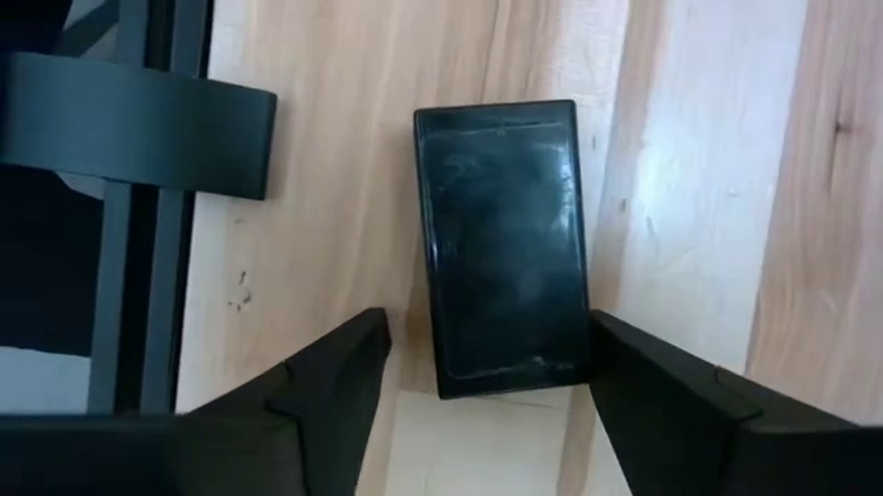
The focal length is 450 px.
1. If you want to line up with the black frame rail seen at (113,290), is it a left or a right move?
Left
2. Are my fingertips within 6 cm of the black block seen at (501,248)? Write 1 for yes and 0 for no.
1
